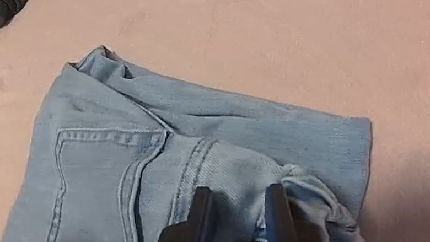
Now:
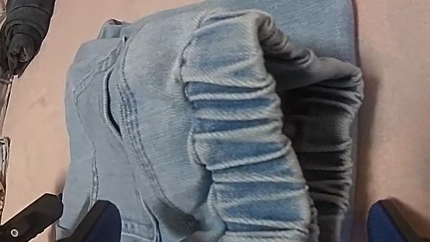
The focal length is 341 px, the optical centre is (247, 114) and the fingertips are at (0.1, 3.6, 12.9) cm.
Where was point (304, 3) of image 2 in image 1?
[329, 162]
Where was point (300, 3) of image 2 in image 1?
[326, 161]
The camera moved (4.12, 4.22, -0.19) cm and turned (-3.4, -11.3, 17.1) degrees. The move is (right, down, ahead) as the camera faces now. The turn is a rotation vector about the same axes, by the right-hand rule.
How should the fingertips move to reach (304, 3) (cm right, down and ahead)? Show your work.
Same point in image 1: (329, 162)
Lens distortion: small
With the camera's turn undone = (329, 162) rotated by (3.4, 11.3, -17.1) degrees = (412, 106)
Parallax in x = 412 - 304 = 108 px
Pixels from centre = 412 - 247 = 165 px
Depth = (focal length * move right - pixels from centre * move ahead) / parallax = (341 * 4.12 - 165 * (-0.19)) / 108 = (1404.92 - (-31.35)) / 108 = 1436.27 / 108 = 13.3 cm
Right of the camera: about 2.3 cm
Down from the camera: about -4.5 cm
Offset = (right, down, depth) - fingertips = (2.3, -4.5, 13.3) - (0.1, 3.6, 12.9) = (2.2, -8.1, 0.4) cm
Would closing now pinch that exact spot? no
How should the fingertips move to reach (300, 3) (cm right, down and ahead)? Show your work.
Same point in image 1: (326, 161)
Lens distortion: small
With the camera's turn undone = (326, 161) rotated by (3.4, 11.3, -17.1) degrees = (408, 106)
Parallax in x = 408 - 300 = 108 px
Pixels from centre = 408 - 247 = 161 px
Depth = (focal length * move right - pixels from centre * move ahead) / parallax = (341 * 4.12 - 161 * (-0.19)) / 108 = (1404.92 - (-30.59)) / 108 = 1435.51 / 108 = 13.3 cm
Right of the camera: about 2.2 cm
Down from the camera: about -4.5 cm
Offset = (right, down, depth) - fingertips = (2.2, -4.5, 13.3) - (0.1, 3.6, 12.9) = (2.1, -8.1, 0.4) cm
Would closing now pinch that exact spot? no
